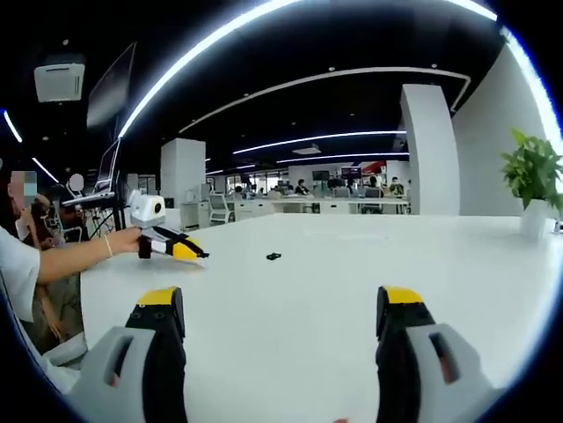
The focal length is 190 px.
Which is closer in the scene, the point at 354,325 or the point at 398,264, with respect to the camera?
the point at 354,325

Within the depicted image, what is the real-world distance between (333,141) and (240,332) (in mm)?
5104

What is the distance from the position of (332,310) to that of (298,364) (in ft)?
0.30

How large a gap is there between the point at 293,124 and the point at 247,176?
1.84 m

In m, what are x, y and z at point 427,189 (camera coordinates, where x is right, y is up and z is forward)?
(2.029, 0.302, 1.980)

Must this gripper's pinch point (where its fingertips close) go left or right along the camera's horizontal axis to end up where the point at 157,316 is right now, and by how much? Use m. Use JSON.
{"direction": "left", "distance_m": 0.071}

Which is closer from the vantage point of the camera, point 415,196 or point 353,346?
point 353,346

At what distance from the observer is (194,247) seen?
1.113 feet

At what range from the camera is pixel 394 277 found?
26.2 centimetres

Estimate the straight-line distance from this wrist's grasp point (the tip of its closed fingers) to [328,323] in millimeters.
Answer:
100

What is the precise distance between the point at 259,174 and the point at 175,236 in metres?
4.62

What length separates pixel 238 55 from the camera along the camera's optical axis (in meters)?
1.86

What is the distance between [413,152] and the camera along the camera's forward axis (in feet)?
7.25

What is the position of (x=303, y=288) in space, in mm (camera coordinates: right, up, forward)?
(34, -118, 263)

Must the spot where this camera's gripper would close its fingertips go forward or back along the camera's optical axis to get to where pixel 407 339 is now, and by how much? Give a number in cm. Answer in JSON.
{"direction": "back", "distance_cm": 7.3}

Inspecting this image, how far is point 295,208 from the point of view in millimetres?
3148

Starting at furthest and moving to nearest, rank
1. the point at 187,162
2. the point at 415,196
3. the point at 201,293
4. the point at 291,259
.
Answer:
the point at 187,162 → the point at 415,196 → the point at 291,259 → the point at 201,293

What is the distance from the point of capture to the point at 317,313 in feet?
0.66

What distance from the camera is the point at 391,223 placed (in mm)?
705

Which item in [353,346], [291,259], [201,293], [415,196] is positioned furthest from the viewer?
[415,196]

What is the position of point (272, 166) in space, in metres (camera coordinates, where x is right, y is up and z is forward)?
(-0.232, 1.134, 4.722)

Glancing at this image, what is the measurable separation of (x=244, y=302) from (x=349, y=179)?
4868mm

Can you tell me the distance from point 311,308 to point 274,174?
15.295ft

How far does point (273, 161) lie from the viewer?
15.899 feet

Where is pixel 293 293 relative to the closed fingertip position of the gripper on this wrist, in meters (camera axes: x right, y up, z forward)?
(0.006, -0.065, 0.125)

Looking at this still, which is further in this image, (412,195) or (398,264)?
(412,195)

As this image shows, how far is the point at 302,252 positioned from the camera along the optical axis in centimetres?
43.3
